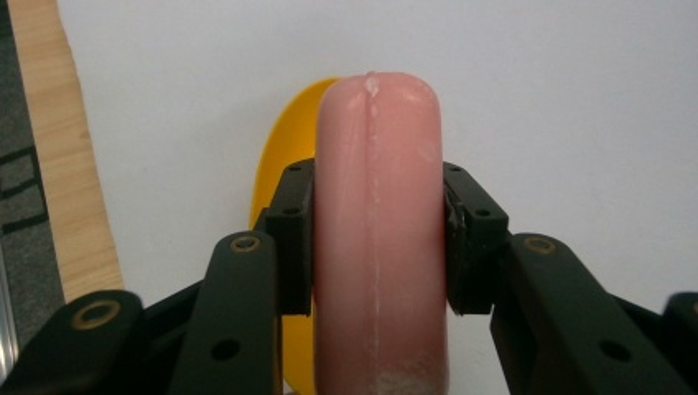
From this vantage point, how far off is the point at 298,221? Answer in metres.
0.074 m from the camera.
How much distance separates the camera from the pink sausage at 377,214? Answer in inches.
The pink sausage at 377,214 sits about 2.7 in away.
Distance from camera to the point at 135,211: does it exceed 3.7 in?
Yes.
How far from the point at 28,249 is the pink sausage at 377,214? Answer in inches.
They're about 31.0 in apart.
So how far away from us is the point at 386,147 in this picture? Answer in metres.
Maybe 0.070 m.
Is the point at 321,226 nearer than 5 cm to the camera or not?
No.
